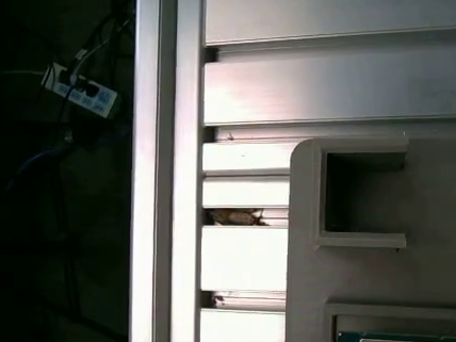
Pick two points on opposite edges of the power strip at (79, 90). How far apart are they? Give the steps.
Actual span ~ 7.0 cm
Edge pixels: (74, 102), (86, 78)
Span in pixels = sqrt((86 - 74)**2 + (102 - 78)**2) = 27 px
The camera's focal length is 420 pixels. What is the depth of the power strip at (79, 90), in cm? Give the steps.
Distance = focal length * actual span / span in pixels = 420 * 7.0 / 27 = 108.9 cm
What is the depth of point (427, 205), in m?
0.172
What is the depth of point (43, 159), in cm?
116.7
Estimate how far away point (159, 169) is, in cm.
20.3
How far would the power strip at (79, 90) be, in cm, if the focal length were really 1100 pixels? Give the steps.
Distance = focal length * actual span / span in pixels = 1100 * 7.0 / 27 = 285.2 cm
